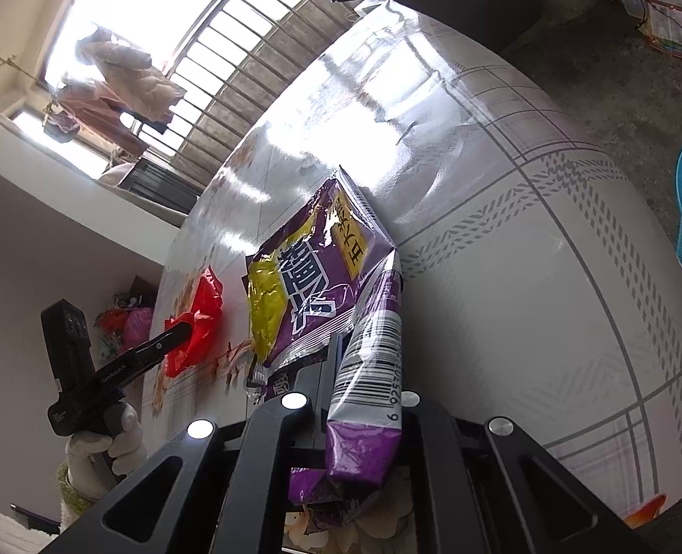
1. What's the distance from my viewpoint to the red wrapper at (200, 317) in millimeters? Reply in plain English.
The red wrapper at (200, 317) appears at a camera distance of 243 millimeters.
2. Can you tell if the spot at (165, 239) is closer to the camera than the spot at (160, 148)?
yes
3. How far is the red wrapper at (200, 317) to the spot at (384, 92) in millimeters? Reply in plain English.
The segment joining the red wrapper at (200, 317) and the spot at (384, 92) has a length of 243 millimeters.
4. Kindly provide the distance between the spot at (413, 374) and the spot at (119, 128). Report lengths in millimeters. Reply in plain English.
The Euclidean distance from the spot at (413, 374) to the spot at (119, 128) measures 2201 millimeters.
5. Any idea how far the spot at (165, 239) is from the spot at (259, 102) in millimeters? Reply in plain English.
A string stretched from the spot at (165, 239) to the spot at (259, 102) would measure 1386 millimeters.
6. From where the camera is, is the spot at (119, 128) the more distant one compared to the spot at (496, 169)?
yes
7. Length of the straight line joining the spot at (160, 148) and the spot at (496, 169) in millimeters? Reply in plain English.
The segment joining the spot at (160, 148) and the spot at (496, 169) has a length of 2831 millimeters.
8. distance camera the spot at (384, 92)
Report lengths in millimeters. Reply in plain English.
The z-distance from the camera to the spot at (384, 92) is 209 millimeters.
